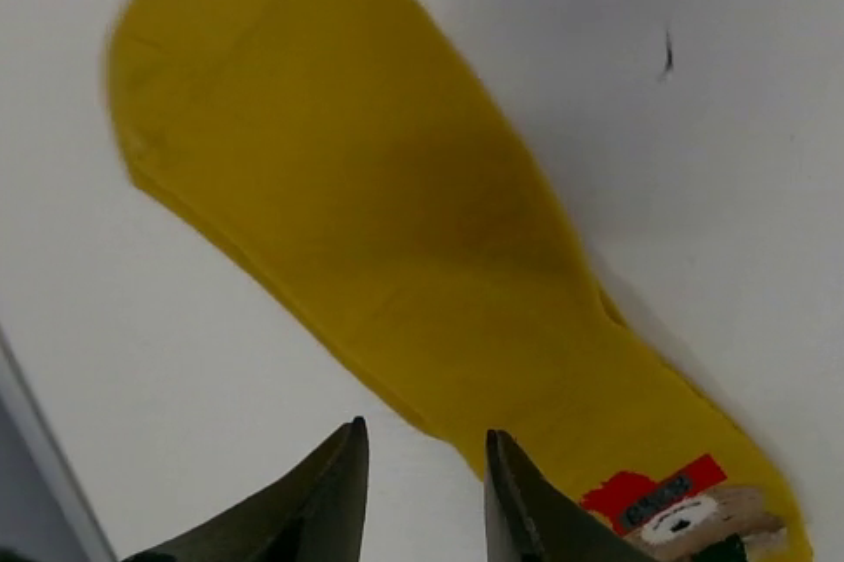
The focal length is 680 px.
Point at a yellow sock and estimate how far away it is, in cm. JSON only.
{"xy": [294, 108], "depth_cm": 18.8}
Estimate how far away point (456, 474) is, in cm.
25.3
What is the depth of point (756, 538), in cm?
24.6
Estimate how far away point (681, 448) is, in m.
0.230
